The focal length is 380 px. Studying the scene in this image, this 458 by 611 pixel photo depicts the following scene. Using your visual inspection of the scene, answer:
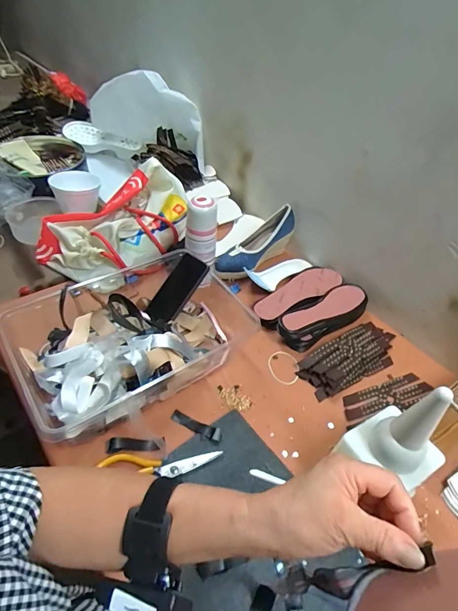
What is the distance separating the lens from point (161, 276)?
85.9cm

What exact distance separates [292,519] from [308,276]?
2.193 feet

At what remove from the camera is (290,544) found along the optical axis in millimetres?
258

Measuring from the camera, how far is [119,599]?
28.2 cm

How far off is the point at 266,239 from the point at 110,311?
0.409 m

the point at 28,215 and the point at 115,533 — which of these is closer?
the point at 115,533

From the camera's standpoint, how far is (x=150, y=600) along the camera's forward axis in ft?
0.900

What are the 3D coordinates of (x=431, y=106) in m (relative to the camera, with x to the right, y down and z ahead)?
(0.306, -0.301, 0.568)

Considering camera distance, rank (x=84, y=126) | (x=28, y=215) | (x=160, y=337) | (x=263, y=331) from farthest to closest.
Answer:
1. (x=84, y=126)
2. (x=28, y=215)
3. (x=263, y=331)
4. (x=160, y=337)

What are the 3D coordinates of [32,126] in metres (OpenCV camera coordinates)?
(-0.599, -0.548, 1.147)

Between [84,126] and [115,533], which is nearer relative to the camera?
[115,533]

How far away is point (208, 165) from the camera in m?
1.078

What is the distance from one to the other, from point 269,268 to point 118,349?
17.03 inches

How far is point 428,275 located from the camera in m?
0.723

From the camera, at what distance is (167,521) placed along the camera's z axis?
0.286 meters

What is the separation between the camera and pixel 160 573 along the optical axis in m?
0.286

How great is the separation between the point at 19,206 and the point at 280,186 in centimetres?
65.5

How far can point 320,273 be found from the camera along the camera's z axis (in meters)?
0.886

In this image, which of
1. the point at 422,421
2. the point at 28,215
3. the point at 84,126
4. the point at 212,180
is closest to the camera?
the point at 422,421

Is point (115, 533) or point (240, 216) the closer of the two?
point (115, 533)

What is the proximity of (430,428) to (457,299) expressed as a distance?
34.5 cm

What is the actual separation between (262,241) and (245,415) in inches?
16.81

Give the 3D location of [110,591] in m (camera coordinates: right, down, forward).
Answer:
(-0.090, 0.217, 0.285)
